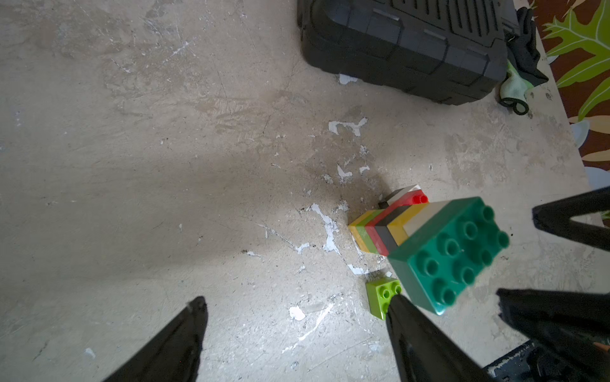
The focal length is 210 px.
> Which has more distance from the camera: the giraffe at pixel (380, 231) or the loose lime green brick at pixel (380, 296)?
the loose lime green brick
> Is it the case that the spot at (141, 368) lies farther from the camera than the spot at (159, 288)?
no
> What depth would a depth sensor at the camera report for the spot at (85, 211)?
17.6 centimeters
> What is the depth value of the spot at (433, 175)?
30.6 centimeters
